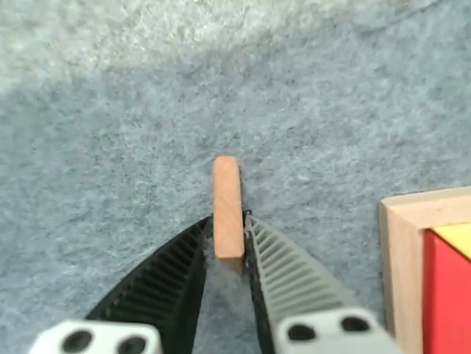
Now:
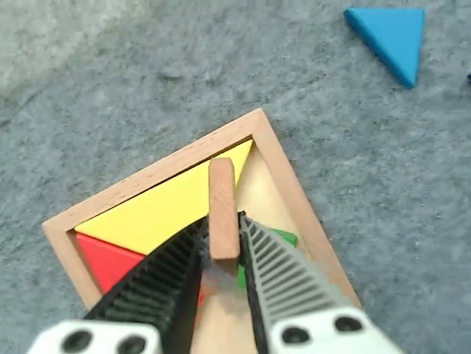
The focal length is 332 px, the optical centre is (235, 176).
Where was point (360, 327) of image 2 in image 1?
on the gripper
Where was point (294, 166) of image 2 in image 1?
out of view
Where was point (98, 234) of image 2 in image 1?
[467, 247]
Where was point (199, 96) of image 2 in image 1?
out of view
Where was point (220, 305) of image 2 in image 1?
out of view
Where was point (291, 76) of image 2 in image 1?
out of view
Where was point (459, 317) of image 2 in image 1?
out of view
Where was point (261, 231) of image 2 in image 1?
on the gripper
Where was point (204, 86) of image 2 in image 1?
out of view
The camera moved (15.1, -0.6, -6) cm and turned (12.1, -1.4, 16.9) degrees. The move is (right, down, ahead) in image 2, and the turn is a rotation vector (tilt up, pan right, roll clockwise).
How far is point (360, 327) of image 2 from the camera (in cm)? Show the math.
Same point in image 1: it moves with the camera, so can't triangulate
Depth by eye ≈ 7.5 cm
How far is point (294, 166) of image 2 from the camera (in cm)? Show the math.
Same point in image 1: out of view, so can't triangulate
Depth by eye ≈ 16.6 cm
